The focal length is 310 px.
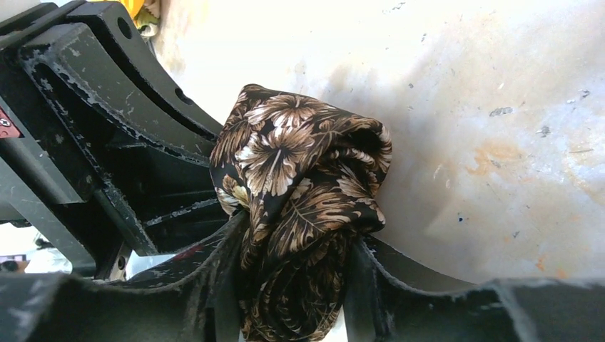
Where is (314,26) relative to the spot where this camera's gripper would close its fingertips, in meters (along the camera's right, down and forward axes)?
(0.011, -0.100, 0.017)

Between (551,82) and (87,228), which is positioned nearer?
(551,82)

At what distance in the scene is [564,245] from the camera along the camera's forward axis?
8.1 cm

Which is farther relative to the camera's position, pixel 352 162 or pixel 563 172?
pixel 352 162

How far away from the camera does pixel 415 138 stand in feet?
0.385

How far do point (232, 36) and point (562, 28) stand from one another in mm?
227

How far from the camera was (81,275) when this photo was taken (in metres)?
0.124

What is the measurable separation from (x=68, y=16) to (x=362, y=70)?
112 millimetres

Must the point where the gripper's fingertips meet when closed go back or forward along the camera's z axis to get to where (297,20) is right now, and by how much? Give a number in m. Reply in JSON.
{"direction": "forward", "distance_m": 0.030}

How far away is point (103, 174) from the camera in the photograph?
4.32 inches

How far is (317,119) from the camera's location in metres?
0.104

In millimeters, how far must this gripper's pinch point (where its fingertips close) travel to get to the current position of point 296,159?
57

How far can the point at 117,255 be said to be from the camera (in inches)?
5.12

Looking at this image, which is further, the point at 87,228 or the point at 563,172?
the point at 87,228

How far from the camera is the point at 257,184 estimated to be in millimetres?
101

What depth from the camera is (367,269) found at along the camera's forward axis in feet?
0.268

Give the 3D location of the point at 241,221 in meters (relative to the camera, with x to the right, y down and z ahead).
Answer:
(-0.023, 0.018, 0.113)

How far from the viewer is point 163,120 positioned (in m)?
0.116

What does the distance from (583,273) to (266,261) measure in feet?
0.280

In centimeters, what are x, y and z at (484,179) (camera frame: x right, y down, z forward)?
(5.8, 0.2, 9.7)

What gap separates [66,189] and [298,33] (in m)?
0.138

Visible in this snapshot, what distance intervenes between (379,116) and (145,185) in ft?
0.339

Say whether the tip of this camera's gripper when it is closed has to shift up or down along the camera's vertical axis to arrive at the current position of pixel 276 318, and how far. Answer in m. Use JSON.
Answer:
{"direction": "down", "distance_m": 0.029}

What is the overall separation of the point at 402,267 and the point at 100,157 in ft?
0.344

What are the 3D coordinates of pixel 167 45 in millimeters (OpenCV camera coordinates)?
(-194, -183, 438)
